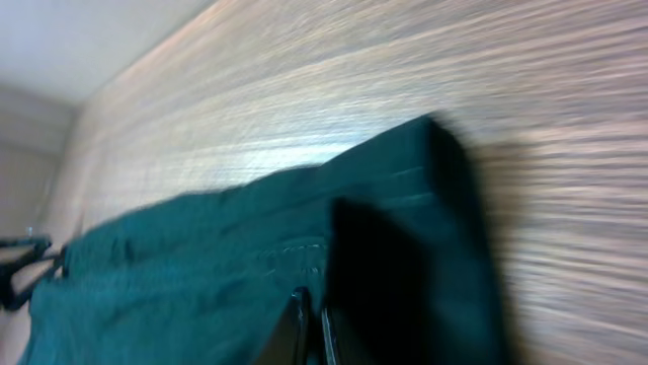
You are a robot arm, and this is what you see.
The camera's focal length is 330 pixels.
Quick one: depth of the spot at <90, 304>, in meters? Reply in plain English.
Seen from the camera, the spot at <90, 304> lies at a depth of 0.276 m.

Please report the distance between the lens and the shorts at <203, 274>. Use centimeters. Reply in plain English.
The camera is separated from the shorts at <203, 274> by 17.7 cm.

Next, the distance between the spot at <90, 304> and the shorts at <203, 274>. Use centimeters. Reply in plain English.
Straight-line distance, the spot at <90, 304> to the shorts at <203, 274>: 17.4 cm.

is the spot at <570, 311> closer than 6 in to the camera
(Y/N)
Y

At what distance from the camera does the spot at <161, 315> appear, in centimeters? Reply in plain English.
From the viewpoint of this photo, the spot at <161, 315> is 19.9 cm away.

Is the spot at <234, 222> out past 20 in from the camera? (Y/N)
N

